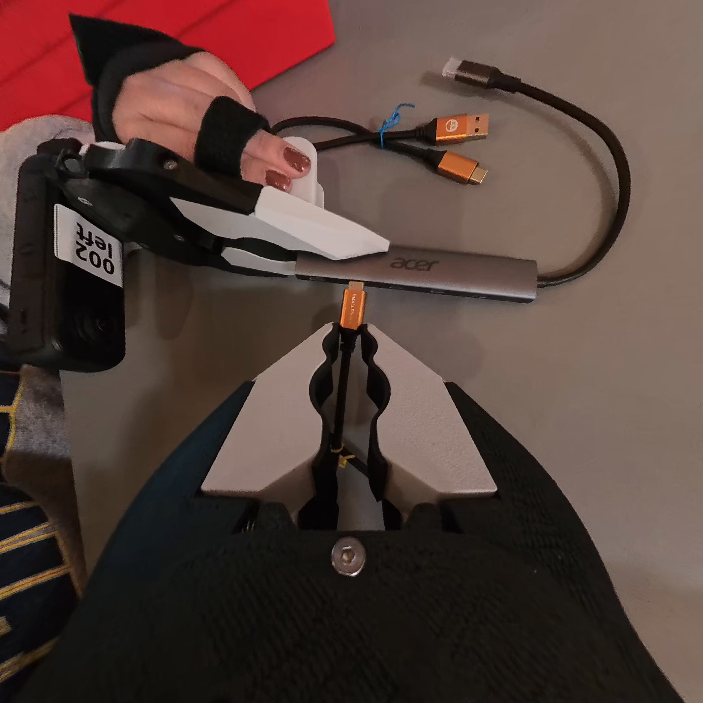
measured depth of pixel 3,555 (centimetres) ... 19.6
distance between pixel 60,136 and pixel 447,423 (centimetres) ... 29.7
far object pixel 234,107 vs pixel 638,0 ... pixel 638,0
depth to pixel 252,88 (centimetres) ... 23.9
pixel 60,136 z distance from camera (centimetres) ... 19.6
pixel 411,156 compared to pixel 447,423, nearer ... pixel 447,423
spatial distance pixel 234,107 to pixel 3,555 (centimetres) ... 31.0
